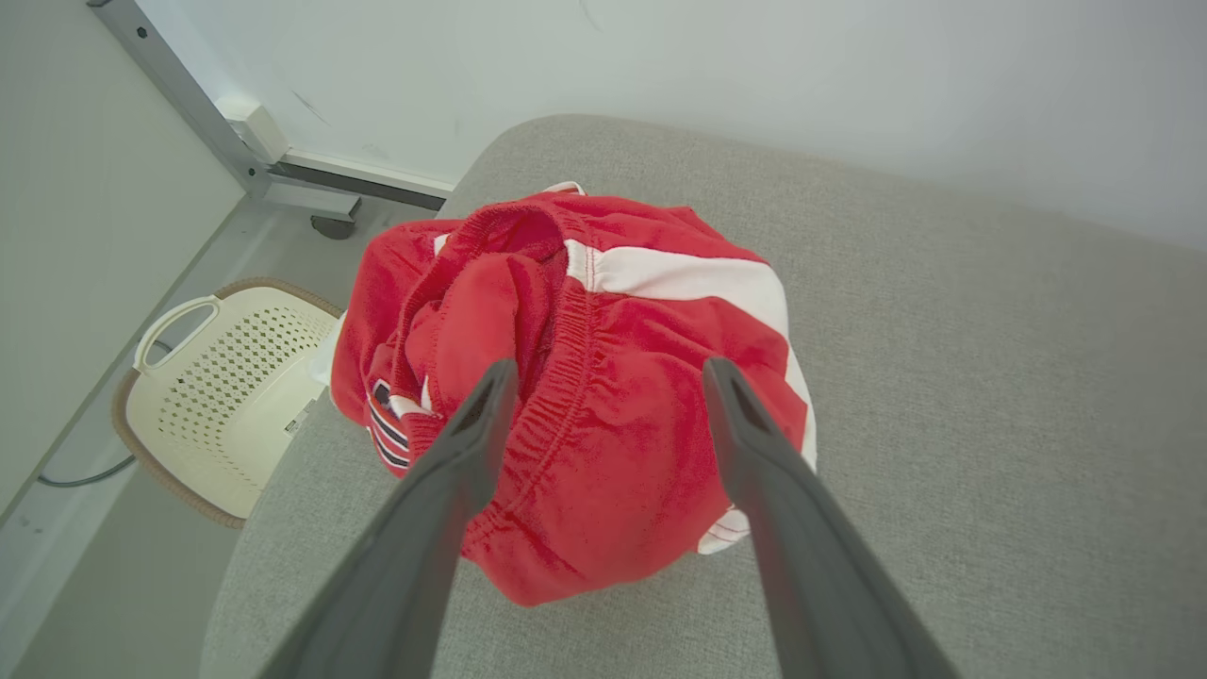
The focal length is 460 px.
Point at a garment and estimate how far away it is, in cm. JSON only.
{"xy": [588, 286], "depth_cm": 21.4}
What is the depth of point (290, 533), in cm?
26.0
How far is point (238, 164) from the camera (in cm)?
73.6
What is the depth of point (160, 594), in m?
0.578
